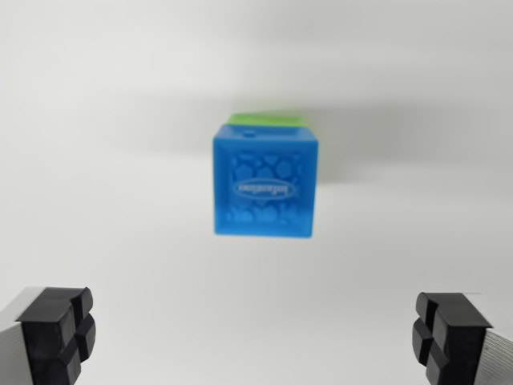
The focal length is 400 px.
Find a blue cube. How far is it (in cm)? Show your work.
Pixel: (264, 154)
Endpoints: (214, 173), (315, 177)
Size in the image = sqrt((315 - 214)^2 + (177 - 173)^2) = 101 px
True size: about 5.2 cm
Depth = focal length * true size / size in the image = 400 * 5.2 / 101 = 20.6 cm
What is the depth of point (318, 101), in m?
0.30
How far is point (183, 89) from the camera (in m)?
0.30
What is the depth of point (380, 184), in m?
0.32
